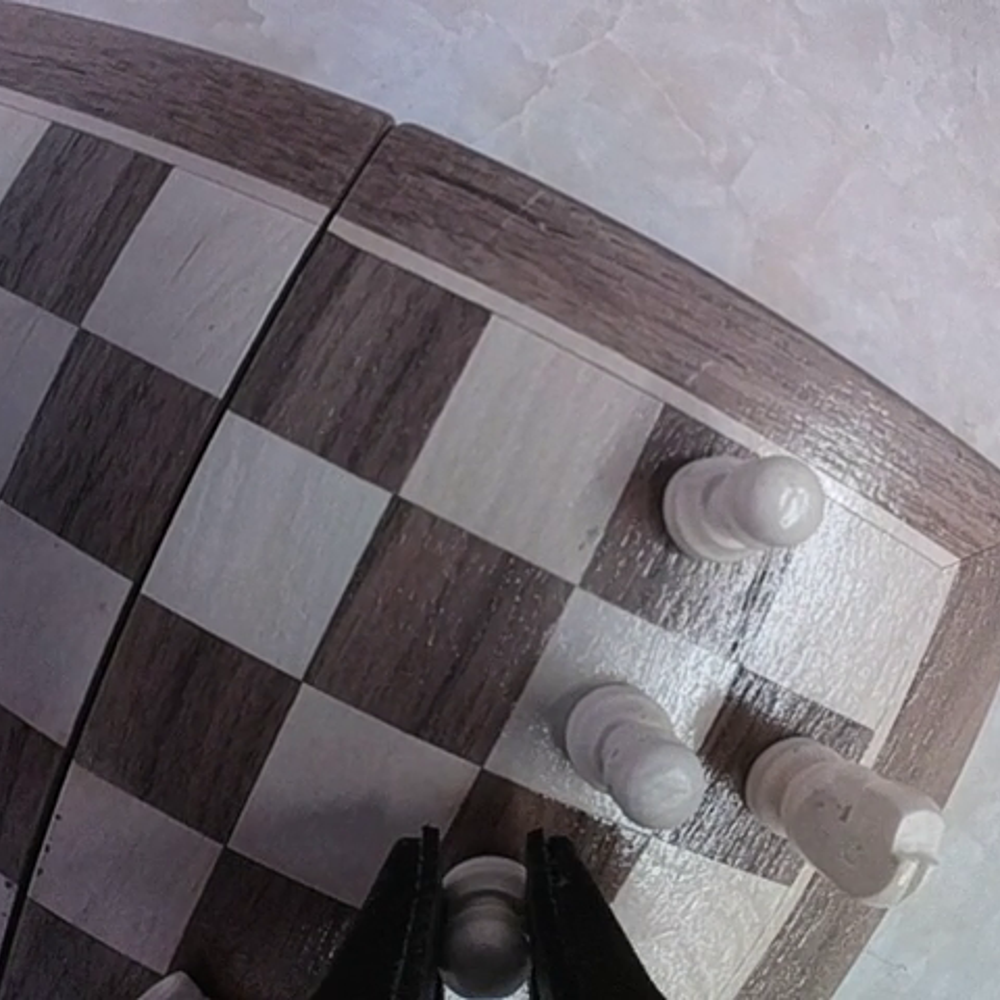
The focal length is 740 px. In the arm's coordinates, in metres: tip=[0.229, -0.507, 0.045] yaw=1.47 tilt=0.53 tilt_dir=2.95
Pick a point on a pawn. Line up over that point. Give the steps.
Pawn: pixel (732, 509)
Going straight down, the gripper lands at: (483, 866)
Gap right in the picture: about 0.031 m
Gap up in the picture: about 0.048 m
Picture right, in the arm's axes = (cos(yaw), sin(yaw)) = (cos(1.47), sin(1.47)) = (0.101, 0.995)
Picture up, in the arm's axes = (-sin(yaw), cos(yaw)) = (-0.995, 0.101)
Move = gap right * picture right + gap up * picture up = 0.031 * (0.101, 0.995) + 0.048 * (-0.995, 0.101) = (-0.045, 0.036) m
New position = tip + move = (0.229, -0.507) + (-0.045, 0.036) = (0.184, -0.471) m
Length of the move = sqrt((-0.045)^2 + 0.036^2) = 0.058 m
Lined up before moving (within 0.02 m)? 0.058 >= 0.02, so no
